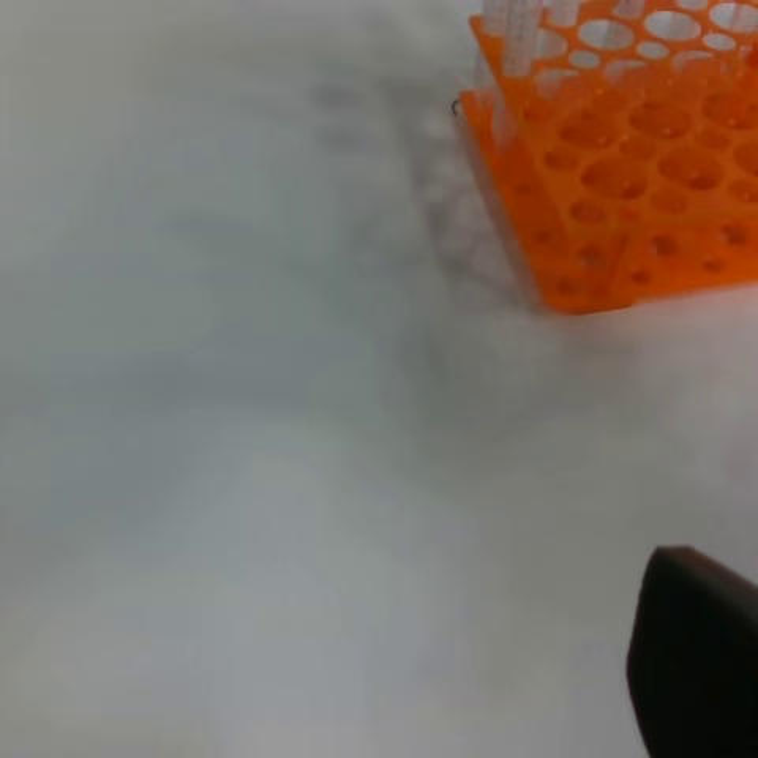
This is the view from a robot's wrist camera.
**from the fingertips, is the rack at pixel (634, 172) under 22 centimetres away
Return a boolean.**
false

